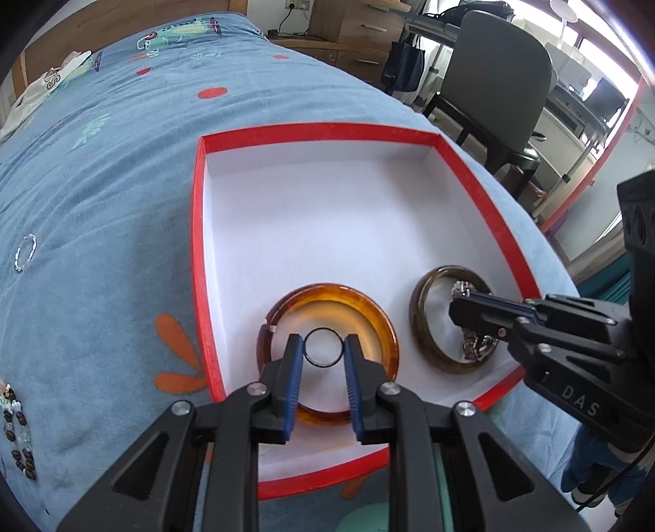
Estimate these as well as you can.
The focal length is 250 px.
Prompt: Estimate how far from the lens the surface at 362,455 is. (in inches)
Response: ~4 inches.

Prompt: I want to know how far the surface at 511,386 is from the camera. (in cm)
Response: ~10 centimeters.

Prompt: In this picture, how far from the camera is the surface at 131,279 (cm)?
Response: ~12 centimeters.

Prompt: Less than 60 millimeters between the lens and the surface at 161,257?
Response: No.

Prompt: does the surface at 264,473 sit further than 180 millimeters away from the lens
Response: No.

